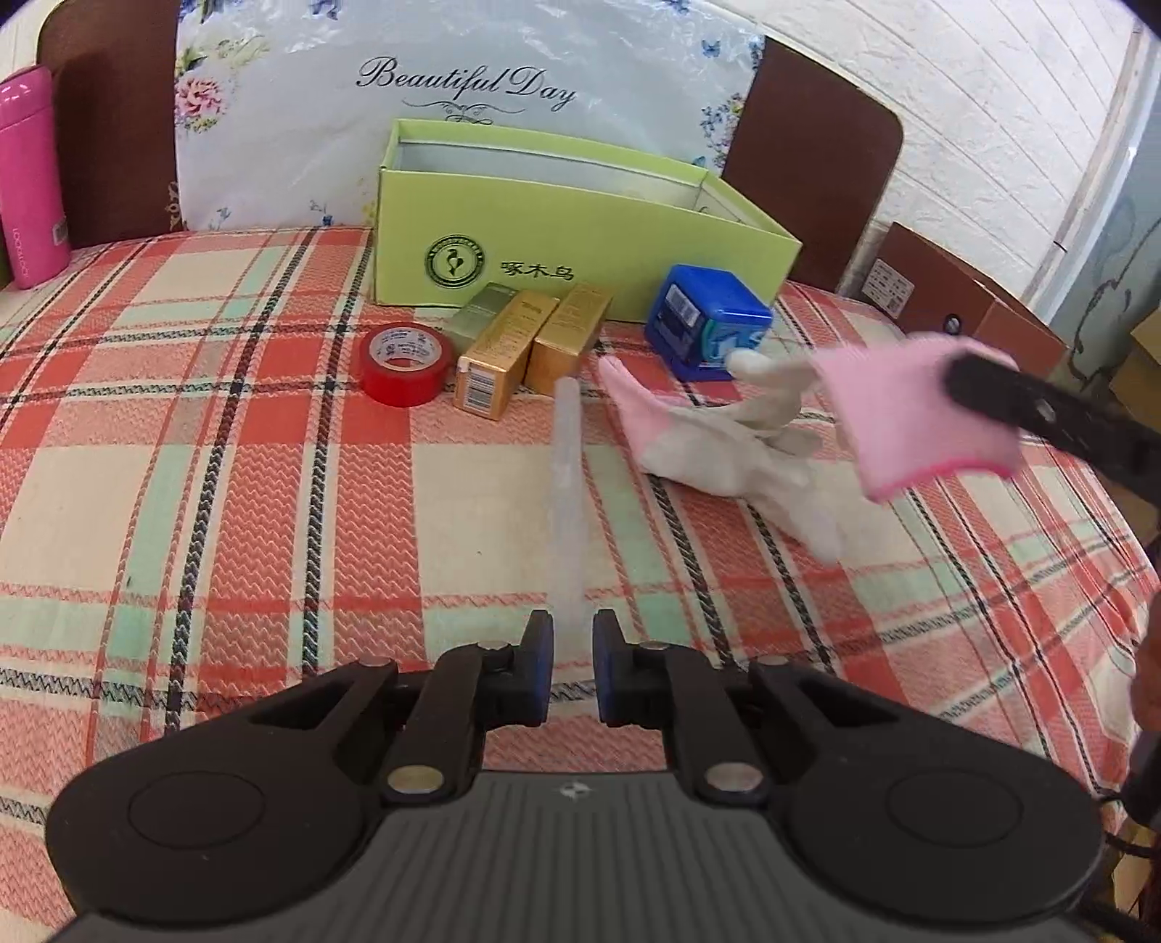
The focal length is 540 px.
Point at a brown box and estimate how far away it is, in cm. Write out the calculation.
Location: (490, 371)
Endpoints: (476, 339), (527, 362)
Size in the image = sqrt((527 - 476)**2 + (362 - 339)**2) = 56 px
Real size ~ 2.6 cm
Distance = focal length * real size / size in the image = 540 * 2.6 / 56 = 25.1 cm
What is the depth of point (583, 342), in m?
0.26
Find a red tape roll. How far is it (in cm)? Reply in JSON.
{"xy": [405, 361], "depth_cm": 24.6}
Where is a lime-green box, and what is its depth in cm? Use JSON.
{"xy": [477, 204], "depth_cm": 25.9}
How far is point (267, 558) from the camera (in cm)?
17.8
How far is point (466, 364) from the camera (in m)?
0.24
